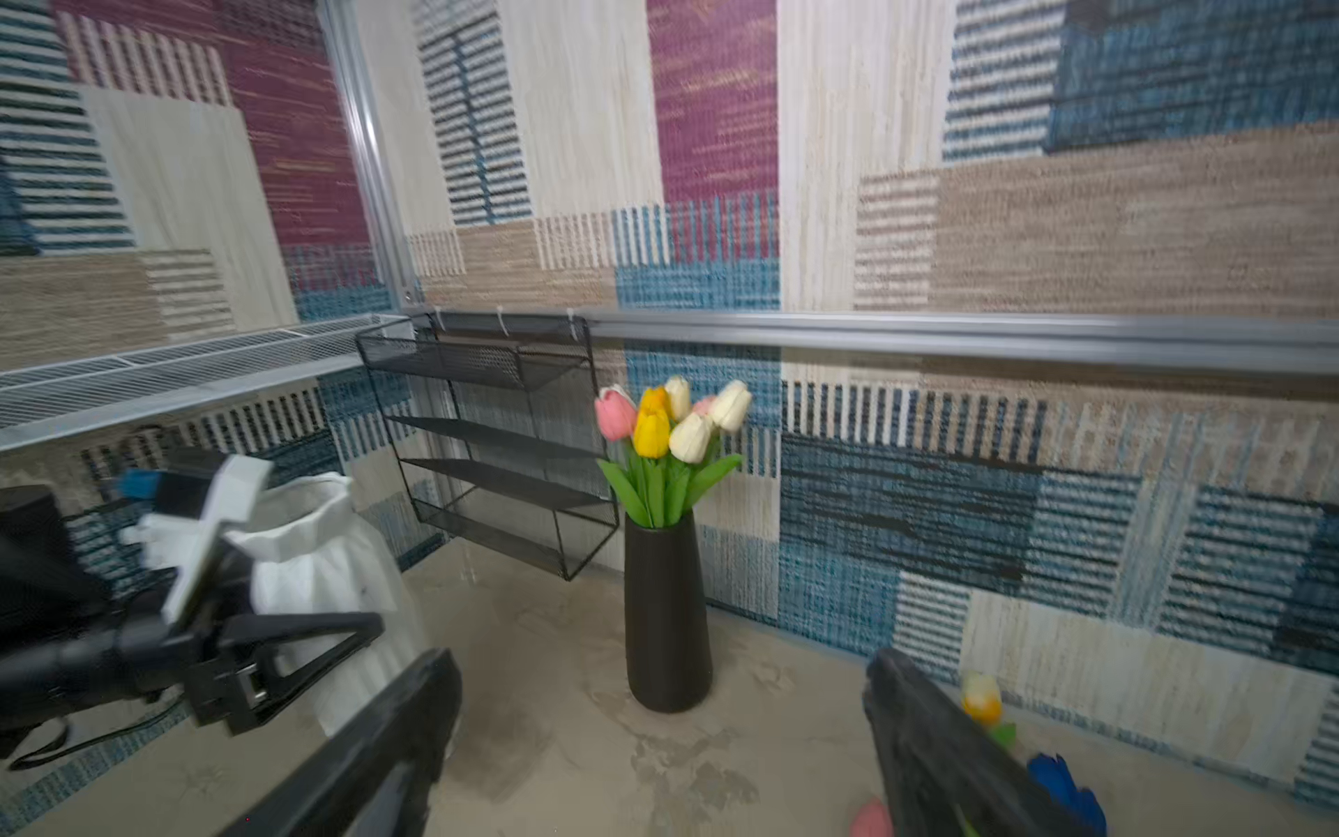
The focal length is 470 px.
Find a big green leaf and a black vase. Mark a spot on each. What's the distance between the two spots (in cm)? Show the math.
Big green leaf: at (611, 469), depth ≈ 45.7 cm
Black vase: at (662, 570), depth ≈ 46.9 cm
Offset across the image ≈ 10.8 cm
Depth offset = 46.9 - 45.7 = 1.2 cm
Distance = √(offset across the image² + depth offset²) = √(10.8² + 1.2²) = 10.9 cm
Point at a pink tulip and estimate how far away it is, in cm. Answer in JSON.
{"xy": [616, 413], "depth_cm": 44.1}
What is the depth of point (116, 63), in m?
0.513
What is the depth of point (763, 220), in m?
0.492
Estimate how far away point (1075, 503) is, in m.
0.443
